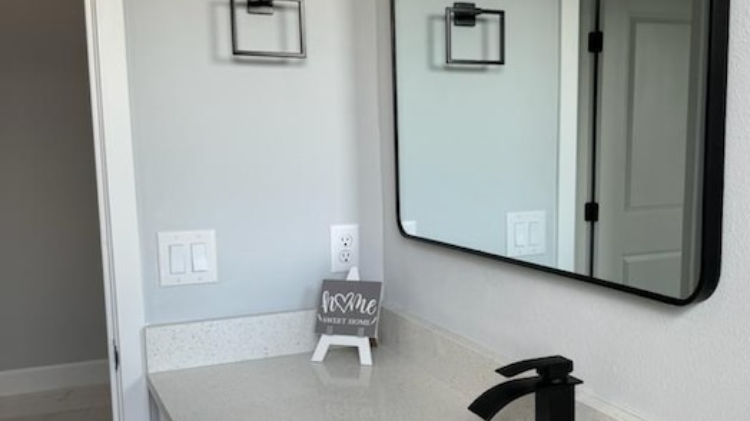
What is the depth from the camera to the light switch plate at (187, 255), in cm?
191.5
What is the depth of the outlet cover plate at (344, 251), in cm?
209.4
